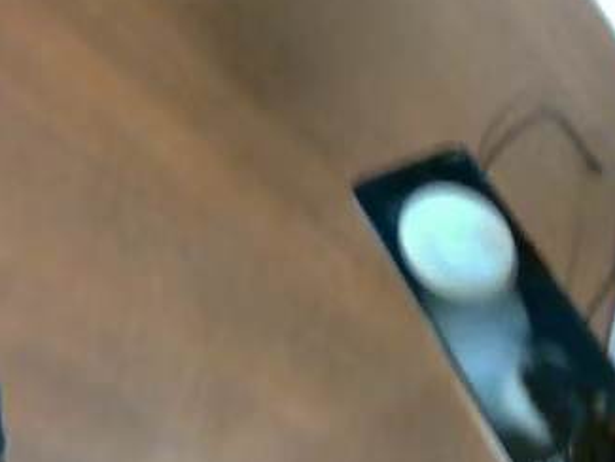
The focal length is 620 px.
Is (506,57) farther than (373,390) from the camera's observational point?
Yes

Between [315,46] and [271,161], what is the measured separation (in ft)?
0.315

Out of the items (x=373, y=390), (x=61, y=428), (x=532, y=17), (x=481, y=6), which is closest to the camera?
(x=61, y=428)

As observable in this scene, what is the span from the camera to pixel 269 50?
41.6 cm

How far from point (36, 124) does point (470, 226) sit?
0.228 m

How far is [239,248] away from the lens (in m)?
0.395

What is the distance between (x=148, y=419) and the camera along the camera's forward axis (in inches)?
13.90

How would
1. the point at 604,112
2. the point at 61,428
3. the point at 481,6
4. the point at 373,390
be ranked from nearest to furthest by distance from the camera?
the point at 61,428, the point at 373,390, the point at 481,6, the point at 604,112

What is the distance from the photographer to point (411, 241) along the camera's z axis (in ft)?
0.932

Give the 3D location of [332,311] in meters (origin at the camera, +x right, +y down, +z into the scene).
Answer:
(0.017, 0.057, 0.440)

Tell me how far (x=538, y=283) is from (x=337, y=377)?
0.195 metres

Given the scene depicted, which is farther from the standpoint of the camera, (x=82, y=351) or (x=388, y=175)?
(x=82, y=351)

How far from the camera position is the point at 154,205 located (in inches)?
14.16

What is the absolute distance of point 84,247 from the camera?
1.095 ft

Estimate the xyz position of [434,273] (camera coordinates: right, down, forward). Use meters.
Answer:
(0.057, 0.019, 0.279)

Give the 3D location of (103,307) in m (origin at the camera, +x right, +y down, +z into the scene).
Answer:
(-0.113, 0.042, 0.340)

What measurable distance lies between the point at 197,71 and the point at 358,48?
144 mm

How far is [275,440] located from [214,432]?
0.047 meters

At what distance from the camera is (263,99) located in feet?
1.349

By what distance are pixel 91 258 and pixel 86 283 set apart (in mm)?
14

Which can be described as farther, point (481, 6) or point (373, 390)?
point (481, 6)

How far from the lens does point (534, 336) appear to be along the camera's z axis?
0.274 meters

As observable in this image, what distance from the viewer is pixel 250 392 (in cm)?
39.6
